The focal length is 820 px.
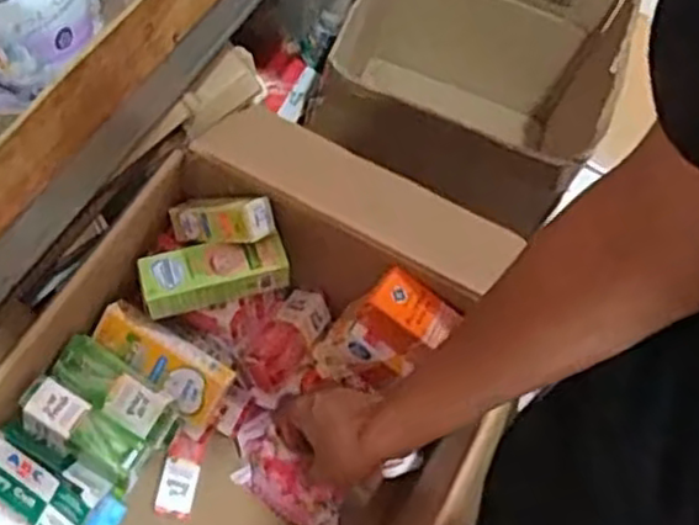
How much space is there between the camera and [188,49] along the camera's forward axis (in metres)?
0.604

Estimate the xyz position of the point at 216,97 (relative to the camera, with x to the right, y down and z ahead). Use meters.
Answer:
(-0.120, -0.148, 0.722)

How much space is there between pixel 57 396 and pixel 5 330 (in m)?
0.083

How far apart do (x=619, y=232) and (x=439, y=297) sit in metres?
0.260

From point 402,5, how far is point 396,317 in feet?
2.393

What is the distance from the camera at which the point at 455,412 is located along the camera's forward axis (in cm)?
54.3

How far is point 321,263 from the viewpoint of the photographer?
0.732m

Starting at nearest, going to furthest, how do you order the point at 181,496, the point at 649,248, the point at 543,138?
the point at 649,248 < the point at 181,496 < the point at 543,138

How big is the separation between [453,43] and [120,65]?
825 millimetres

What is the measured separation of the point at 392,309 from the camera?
0.641 metres

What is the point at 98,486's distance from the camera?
58.5 centimetres

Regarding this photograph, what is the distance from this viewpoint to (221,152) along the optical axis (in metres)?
0.729

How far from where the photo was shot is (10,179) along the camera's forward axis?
465mm

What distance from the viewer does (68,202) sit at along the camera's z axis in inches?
21.73

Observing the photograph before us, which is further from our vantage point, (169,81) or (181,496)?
(181,496)

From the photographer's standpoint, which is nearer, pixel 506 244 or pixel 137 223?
pixel 137 223

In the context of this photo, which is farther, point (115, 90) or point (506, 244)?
point (506, 244)

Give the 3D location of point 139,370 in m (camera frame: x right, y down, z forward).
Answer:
(-0.167, 0.085, 0.642)

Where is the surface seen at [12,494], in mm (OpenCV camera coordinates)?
(-248, 172, 588)

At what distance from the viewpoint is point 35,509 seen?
58.6cm

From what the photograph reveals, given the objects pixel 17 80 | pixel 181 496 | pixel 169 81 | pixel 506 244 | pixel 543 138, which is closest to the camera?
pixel 17 80

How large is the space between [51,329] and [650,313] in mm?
404

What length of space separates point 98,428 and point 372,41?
2.721ft
